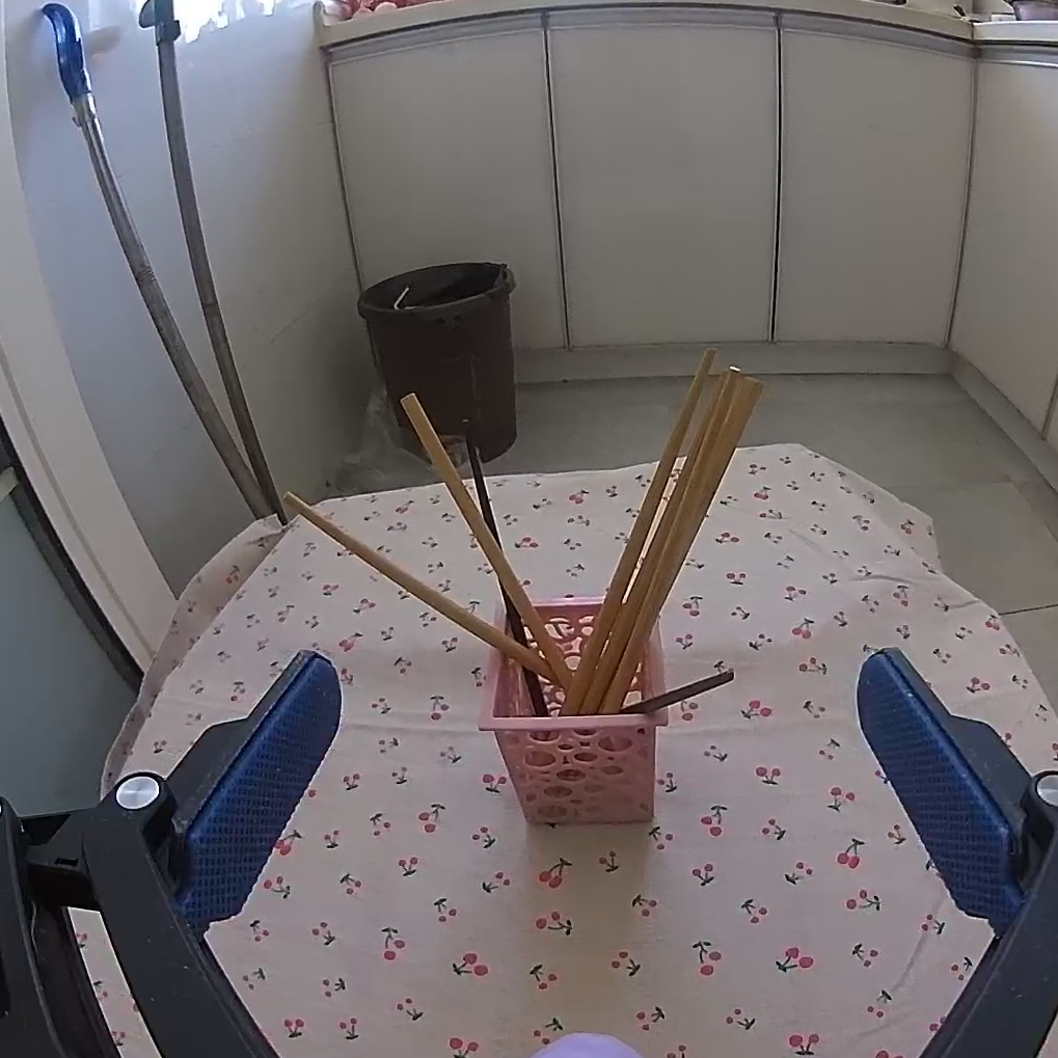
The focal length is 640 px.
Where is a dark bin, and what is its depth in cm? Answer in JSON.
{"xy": [437, 325], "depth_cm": 90.5}
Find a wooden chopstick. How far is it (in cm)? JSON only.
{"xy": [547, 648], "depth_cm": 29.2}
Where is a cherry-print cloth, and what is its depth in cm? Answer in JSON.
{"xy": [771, 939], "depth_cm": 23.9}
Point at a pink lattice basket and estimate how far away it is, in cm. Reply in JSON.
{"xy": [576, 770], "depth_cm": 26.9}
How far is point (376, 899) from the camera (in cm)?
26.2
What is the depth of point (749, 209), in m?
1.07
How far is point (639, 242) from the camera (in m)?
1.11
